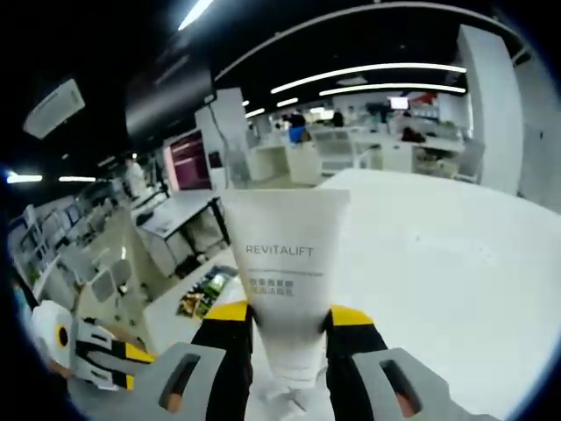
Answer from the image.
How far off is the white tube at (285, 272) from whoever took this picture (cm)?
7.8 centimeters
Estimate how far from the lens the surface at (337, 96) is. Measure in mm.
4060 millimeters
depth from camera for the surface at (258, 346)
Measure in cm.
25.5 centimeters
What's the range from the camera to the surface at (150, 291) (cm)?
132.8 centimeters
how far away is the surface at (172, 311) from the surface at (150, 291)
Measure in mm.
1565 millimeters
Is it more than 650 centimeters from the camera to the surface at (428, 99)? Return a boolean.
False
